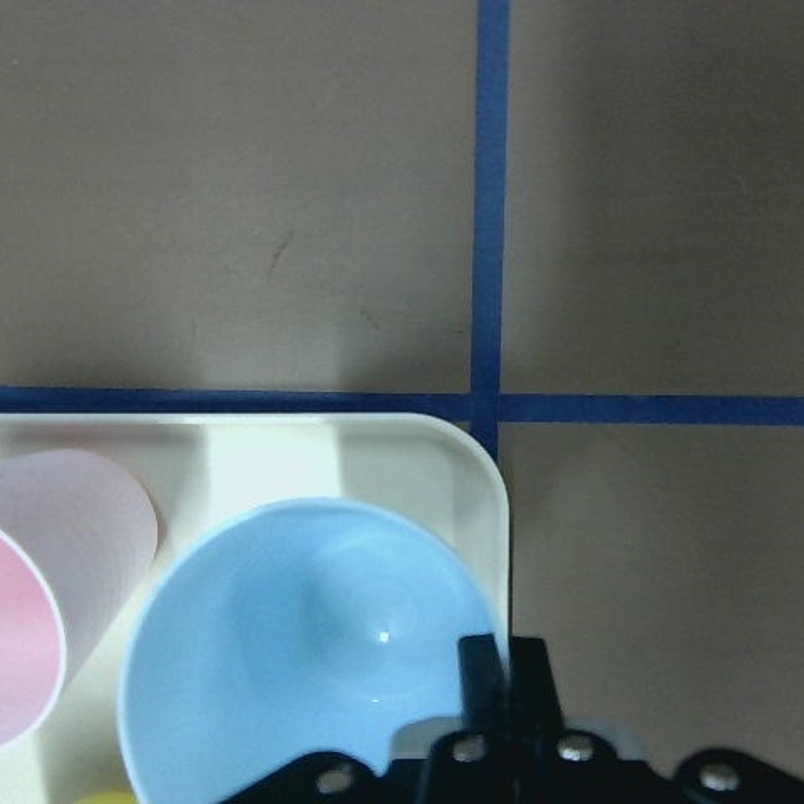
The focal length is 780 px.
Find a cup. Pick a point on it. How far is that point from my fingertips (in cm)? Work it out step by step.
Where the fingertips would meet: at (513, 683), depth ≈ 16.0 cm
Cup: at (34, 545), depth ≈ 19.8 cm
Forward = object depth − fingertip depth = 19.8 − 16.0 = 3.8 cm
Right of the fingertips ≈ -11.9 cm
Down from the fingertips ≈ -2.2 cm
Distance = √(forward² + right² + down²) = √(3.8² + (-11.9)² + (-2.2)²) = 12.7 cm
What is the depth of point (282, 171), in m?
0.253
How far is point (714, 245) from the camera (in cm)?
25.2
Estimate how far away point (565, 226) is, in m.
0.253
